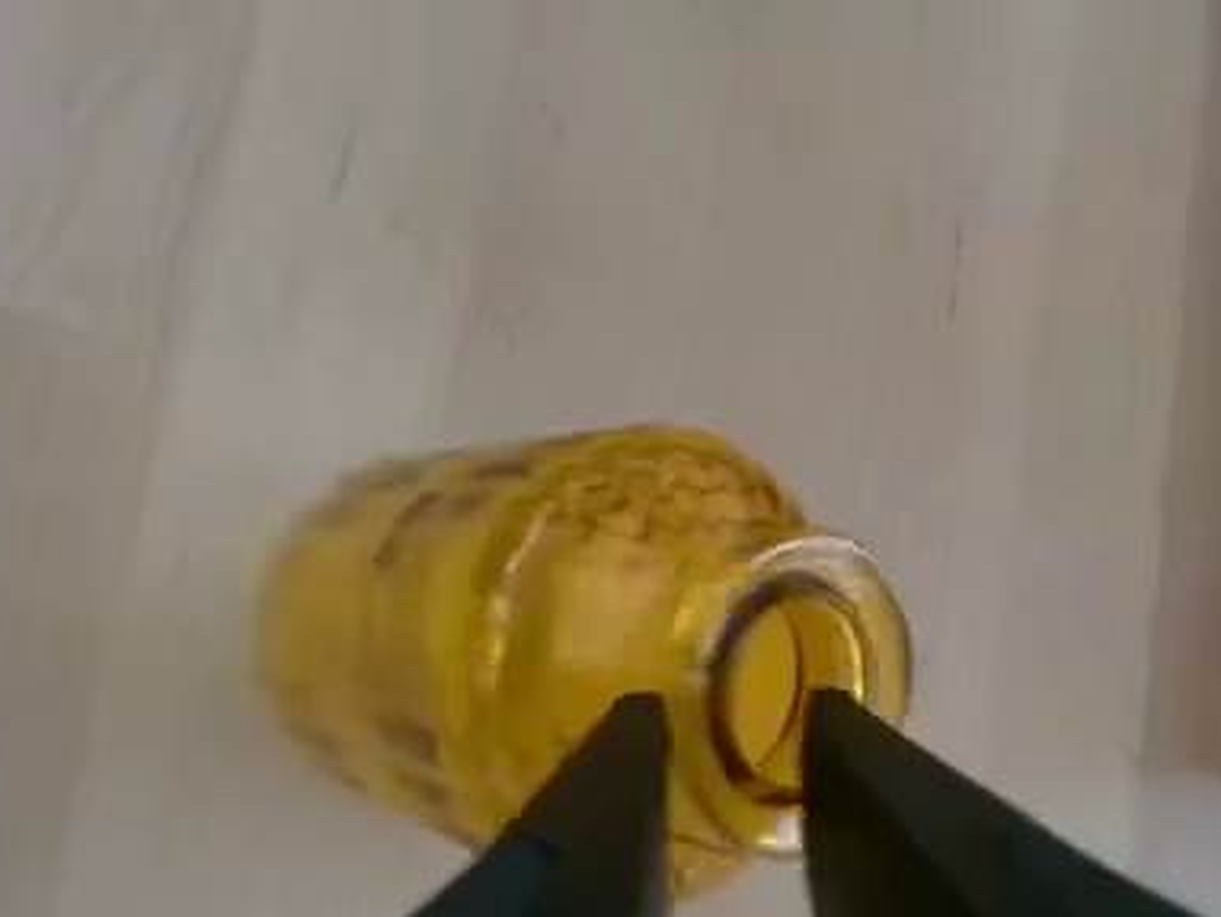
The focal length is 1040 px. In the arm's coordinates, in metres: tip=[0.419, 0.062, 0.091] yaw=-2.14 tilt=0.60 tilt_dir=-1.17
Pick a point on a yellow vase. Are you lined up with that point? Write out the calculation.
Yellow vase: at (513, 579)
Where the gripper would land, going straight down: (730, 755)
Error right in the image ≈ -0.019 m
Error up in the image ≈ 0.020 m
Image right, in the arm's axes = (cos(yaw), sin(yaw)) = (cos(-2.14), sin(-2.14)) = (-0.539, -0.842)
Image up, in the arm's axes = (-sin(yaw), cos(yaw)) = (0.842, -0.539)
Move = error right × image right + error up × image up = -0.019 × (-0.539, -0.842) + 0.020 × (0.842, -0.539) = (0.027, 0.005) m
New position = tip + move = (0.419, 0.062) + (0.027, 0.005) = (0.446, 0.067) m
Length of the move = √(0.027² + 0.005²) = 0.027 m
Lined up (within 0.02 m)? 0.027 ≥ 0.02, so no
